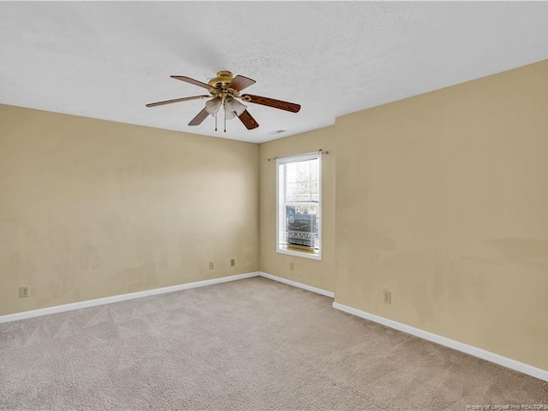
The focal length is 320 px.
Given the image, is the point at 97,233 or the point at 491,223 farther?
the point at 97,233

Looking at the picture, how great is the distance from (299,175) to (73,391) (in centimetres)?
410

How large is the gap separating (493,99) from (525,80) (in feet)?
0.80

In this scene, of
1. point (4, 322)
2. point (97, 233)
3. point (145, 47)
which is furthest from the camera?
point (97, 233)

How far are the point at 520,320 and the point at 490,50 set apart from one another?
2.16 meters

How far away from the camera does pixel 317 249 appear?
5133 millimetres

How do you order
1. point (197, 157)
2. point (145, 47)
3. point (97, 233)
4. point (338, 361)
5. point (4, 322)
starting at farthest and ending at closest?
point (197, 157) > point (97, 233) > point (4, 322) > point (338, 361) > point (145, 47)

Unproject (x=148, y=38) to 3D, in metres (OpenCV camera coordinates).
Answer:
(-0.85, -1.13, 2.17)

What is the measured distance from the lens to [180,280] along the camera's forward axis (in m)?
5.06

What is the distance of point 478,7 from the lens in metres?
1.91

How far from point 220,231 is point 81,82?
316 cm

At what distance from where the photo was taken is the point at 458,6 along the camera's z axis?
74.7 inches

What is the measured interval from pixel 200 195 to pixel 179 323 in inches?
87.7

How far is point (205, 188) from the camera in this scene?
5369mm

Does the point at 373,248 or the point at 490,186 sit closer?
the point at 490,186

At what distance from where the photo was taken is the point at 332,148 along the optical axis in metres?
4.78

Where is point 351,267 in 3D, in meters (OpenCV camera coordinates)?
(0.97, 0.78, 4.10)

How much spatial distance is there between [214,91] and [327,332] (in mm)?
2660

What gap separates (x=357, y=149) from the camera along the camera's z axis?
4038mm

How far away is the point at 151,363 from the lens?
2.76 meters

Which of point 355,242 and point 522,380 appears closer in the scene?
point 522,380

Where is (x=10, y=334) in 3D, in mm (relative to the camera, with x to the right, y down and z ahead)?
(-2745, 1340, 3273)

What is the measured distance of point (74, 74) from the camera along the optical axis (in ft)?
9.15
